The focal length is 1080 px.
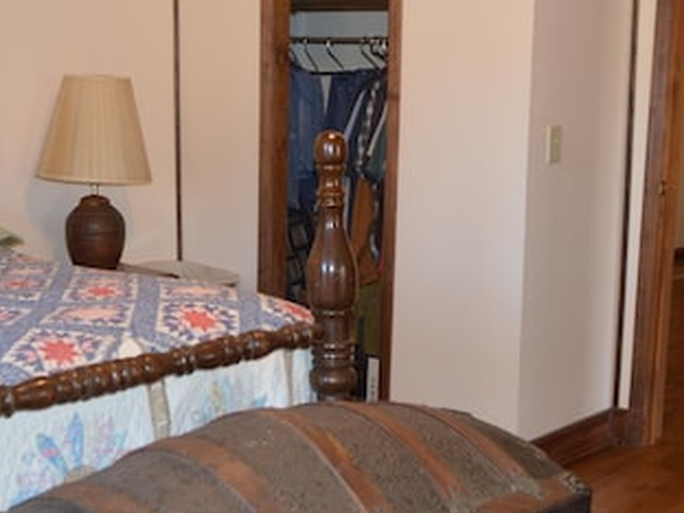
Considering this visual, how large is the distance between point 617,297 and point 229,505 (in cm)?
288

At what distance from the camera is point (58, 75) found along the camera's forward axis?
13.4ft

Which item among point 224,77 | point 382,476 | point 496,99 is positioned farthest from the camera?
point 224,77

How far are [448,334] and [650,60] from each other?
1.20 metres

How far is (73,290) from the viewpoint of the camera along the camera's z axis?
2.55m

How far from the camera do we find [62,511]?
142 cm

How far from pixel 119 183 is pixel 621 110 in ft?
5.93

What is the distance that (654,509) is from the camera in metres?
3.51

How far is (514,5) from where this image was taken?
3.49 meters

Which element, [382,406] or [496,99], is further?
[496,99]

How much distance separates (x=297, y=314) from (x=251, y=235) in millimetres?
1971

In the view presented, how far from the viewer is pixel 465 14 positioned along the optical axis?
361cm

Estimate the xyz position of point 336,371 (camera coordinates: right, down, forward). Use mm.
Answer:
(-14, 255, 2402)

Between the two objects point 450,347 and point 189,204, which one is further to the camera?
point 189,204

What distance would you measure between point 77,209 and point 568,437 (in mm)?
1948

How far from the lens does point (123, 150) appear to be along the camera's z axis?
3.78m

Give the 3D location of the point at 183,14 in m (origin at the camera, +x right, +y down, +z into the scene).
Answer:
(-0.66, -1.00, 4.45)

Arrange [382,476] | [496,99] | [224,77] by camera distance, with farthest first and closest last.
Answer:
[224,77] > [496,99] > [382,476]

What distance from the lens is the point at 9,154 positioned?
3989 mm

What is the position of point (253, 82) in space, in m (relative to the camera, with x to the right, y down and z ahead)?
(-0.35, -0.69, 4.26)

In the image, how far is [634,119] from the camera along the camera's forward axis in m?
3.97

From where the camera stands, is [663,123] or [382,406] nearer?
[382,406]

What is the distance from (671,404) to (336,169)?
2.82m
